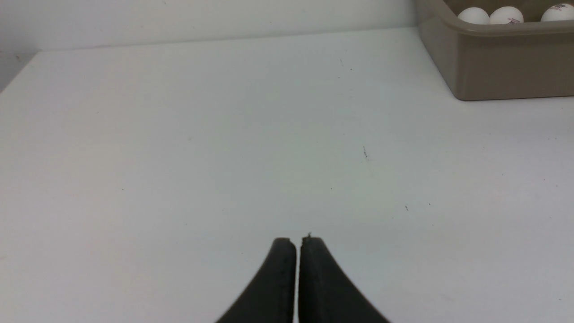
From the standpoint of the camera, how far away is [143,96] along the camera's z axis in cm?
44.6

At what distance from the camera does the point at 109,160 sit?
0.366 metres

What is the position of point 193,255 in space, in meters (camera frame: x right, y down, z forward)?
(-0.067, 0.063, 0.286)

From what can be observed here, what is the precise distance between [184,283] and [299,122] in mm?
197

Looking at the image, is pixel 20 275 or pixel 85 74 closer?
pixel 20 275

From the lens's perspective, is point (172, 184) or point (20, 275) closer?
point (20, 275)

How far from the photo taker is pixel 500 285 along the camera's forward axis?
261mm

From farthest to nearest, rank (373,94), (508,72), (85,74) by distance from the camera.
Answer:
(85,74) → (373,94) → (508,72)

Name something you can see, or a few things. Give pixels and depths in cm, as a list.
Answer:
- bin (502, 67): 37.2 cm

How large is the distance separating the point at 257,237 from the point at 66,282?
13.1cm

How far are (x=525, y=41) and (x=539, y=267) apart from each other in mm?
191

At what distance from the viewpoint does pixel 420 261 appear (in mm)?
276

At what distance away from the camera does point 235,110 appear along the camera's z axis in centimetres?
42.1

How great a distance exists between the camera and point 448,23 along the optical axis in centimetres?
36.8

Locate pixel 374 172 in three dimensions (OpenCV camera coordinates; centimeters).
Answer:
(7.3, 0.5, 34.4)

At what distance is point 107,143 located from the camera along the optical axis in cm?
38.5

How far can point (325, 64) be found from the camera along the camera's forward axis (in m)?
0.488

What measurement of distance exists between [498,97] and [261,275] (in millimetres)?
394
